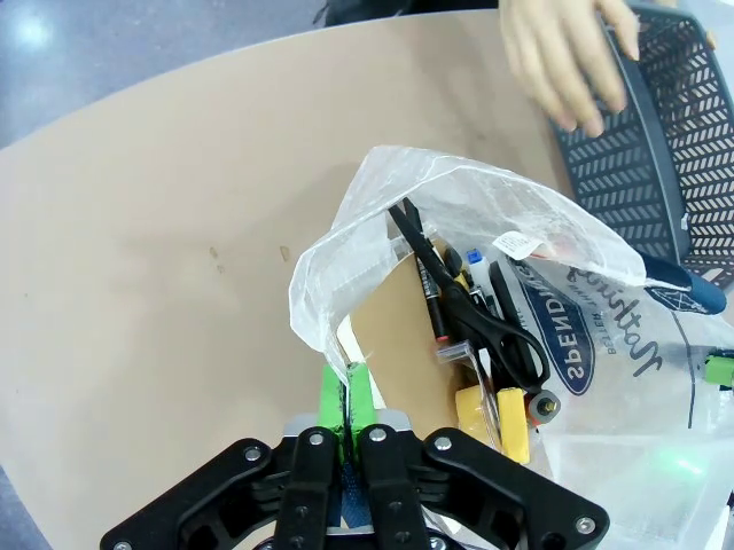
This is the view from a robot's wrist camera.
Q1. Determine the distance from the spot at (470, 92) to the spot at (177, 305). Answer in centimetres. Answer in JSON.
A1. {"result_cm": 33.3}

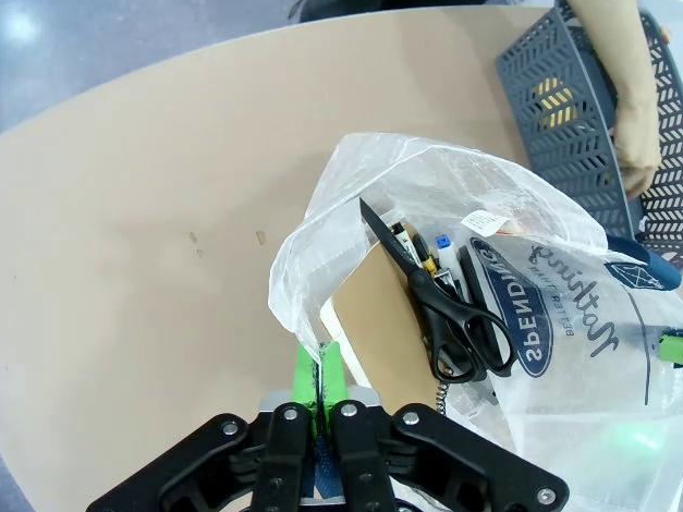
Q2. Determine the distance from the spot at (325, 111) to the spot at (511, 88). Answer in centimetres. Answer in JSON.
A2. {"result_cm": 20.6}

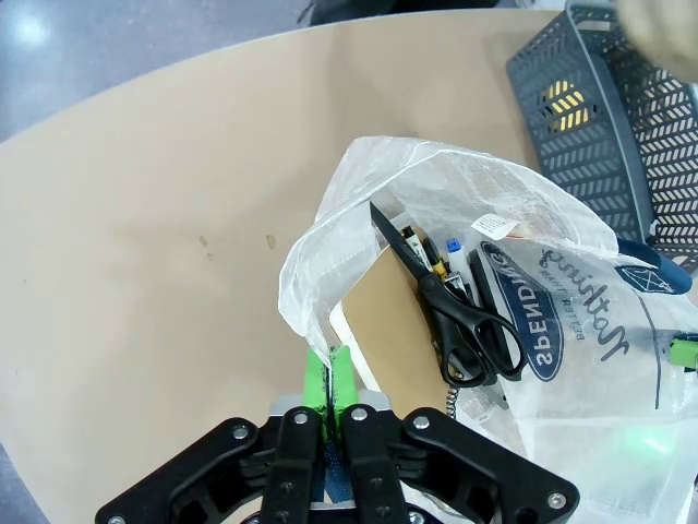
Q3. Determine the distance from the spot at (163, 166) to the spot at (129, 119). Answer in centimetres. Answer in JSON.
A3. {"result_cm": 6.0}

